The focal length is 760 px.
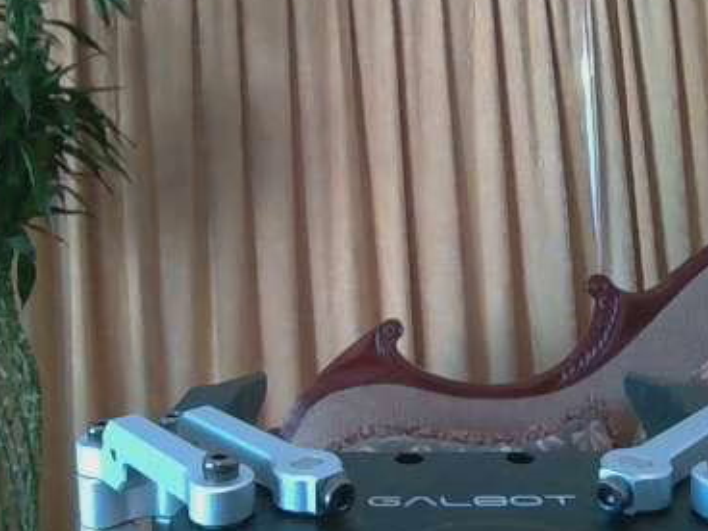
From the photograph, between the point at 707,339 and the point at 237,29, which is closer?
the point at 707,339

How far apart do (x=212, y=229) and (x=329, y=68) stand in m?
0.669

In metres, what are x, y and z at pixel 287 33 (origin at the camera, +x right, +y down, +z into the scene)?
(-0.224, -0.786, 2.537)

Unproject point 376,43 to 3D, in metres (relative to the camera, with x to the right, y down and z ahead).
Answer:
(0.075, -0.751, 2.511)

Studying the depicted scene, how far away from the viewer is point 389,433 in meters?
1.751

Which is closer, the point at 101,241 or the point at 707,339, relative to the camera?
the point at 707,339

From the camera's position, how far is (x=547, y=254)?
8.054ft

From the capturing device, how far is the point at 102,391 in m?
2.563

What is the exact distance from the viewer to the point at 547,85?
2.459 metres

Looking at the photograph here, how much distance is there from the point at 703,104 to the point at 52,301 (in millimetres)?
2287

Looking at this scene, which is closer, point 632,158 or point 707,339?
point 707,339

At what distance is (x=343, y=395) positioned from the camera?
195.2 centimetres

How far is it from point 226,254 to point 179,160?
0.351 meters

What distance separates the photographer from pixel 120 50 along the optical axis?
256.1 centimetres

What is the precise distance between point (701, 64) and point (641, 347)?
3.789 feet

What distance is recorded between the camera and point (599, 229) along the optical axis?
2.459 meters

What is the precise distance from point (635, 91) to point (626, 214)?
0.426m

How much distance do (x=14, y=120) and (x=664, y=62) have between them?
2008 mm

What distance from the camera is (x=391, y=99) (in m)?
2.508

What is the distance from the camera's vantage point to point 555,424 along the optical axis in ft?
5.801

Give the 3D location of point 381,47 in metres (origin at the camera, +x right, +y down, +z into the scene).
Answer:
(0.094, -0.737, 2.509)
